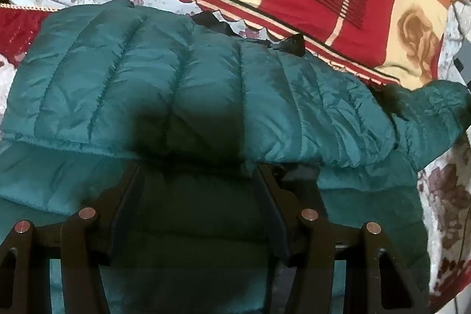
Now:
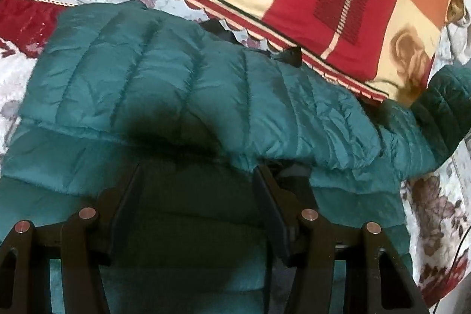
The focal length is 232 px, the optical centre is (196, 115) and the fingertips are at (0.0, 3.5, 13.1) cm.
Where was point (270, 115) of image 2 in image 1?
[268, 113]
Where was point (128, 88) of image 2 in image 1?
[106, 94]
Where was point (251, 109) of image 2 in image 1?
[246, 107]
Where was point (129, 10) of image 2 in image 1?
[113, 10]
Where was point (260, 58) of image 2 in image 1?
[258, 49]
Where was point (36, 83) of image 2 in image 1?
[15, 96]
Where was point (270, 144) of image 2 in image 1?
[269, 146]
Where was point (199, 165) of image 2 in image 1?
[191, 175]
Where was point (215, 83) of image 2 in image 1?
[205, 81]
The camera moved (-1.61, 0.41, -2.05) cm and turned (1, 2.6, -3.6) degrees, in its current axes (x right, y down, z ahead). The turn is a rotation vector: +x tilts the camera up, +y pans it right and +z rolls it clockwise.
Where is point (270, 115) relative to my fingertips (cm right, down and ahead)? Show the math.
Match in image 1: (268, 113)
Lens distortion: too large to triangulate
Depth by eye ~ 18.6 cm
Right of the camera ~ 6.1 cm
Down from the camera ~ 0.0 cm
Offset = (right, down, depth) - fingertips = (6.1, 0.0, 18.6) - (0.0, 3.5, 13.1) = (6.1, -3.5, 5.5) cm
Between the fingers? no
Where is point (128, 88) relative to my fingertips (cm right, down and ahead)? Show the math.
Match in image 1: (106, 94)
Lens distortion: too large to triangulate
Depth by eye ~ 16.8 cm
Right of the camera ~ -5.1 cm
Down from the camera ~ -2.0 cm
Offset = (right, down, depth) - fingertips = (-5.1, -2.0, 16.8) - (0.0, 3.5, 13.1) = (-5.1, -5.5, 3.7) cm
Between the fingers? no
